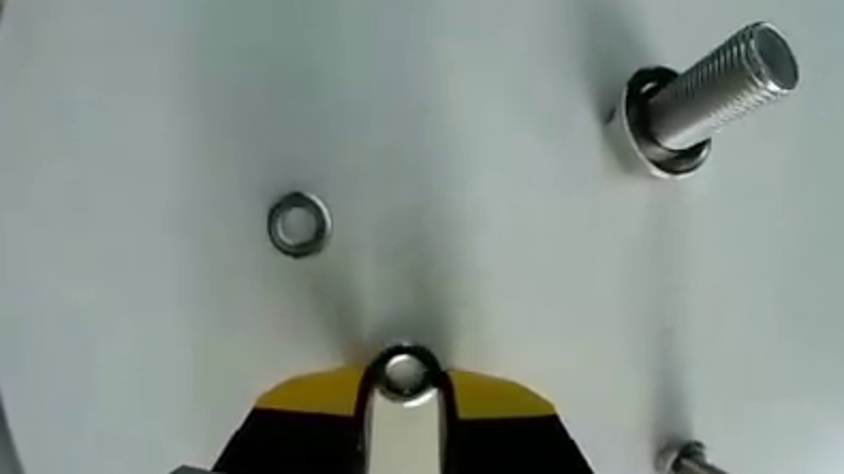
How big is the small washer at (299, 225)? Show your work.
Real size ≈ 1.9 cm
Edge pixels: (299, 193), (299, 257)
Apparent size = 257 - 193 = 64 px
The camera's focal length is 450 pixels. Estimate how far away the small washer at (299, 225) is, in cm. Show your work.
Distance = focal length · real size / apparent size = 450 · 1.9 / 64 = 13.4 cm
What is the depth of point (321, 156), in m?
0.135
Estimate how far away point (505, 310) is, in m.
0.125
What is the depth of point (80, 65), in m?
0.143
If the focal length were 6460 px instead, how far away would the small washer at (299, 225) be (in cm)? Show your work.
Distance = focal length · real size / apparent size = 6460 · 1.9 / 64 = 191.8 cm
